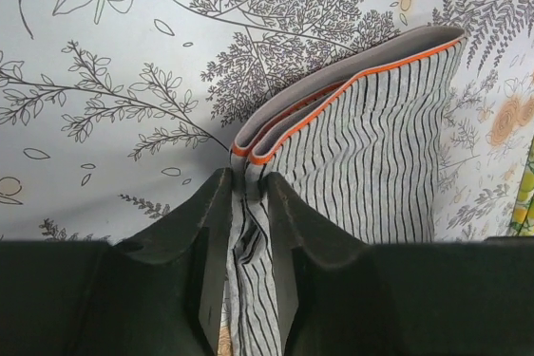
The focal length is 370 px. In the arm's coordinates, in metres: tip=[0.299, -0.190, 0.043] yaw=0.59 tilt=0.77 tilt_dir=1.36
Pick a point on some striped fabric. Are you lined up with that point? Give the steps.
Striped fabric: at (349, 135)
Where the gripper would land if it went straight down: (230, 166)
Offset right in the picture ≈ 0.072 m
Offset up in the picture ≈ -0.002 m
Picture right, in the arm's axes = (cos(yaw), sin(yaw)) = (cos(0.59), sin(0.59)) = (0.831, 0.556)
Picture up, in the arm's axes = (-sin(yaw), cos(yaw)) = (-0.556, 0.831)
Move = offset right × picture right + offset up × picture up = 0.072 × (0.831, 0.556) + (-0.002) × (-0.556, 0.831) = (0.061, 0.038) m
Target = tip + move = (0.299, -0.190) + (0.061, 0.038) = (0.360, -0.152) m
Length of the move = √(0.061² + 0.038²) = 0.072 m
Lined up (within 0.02 m)? 0.072 ≥ 0.02, so no
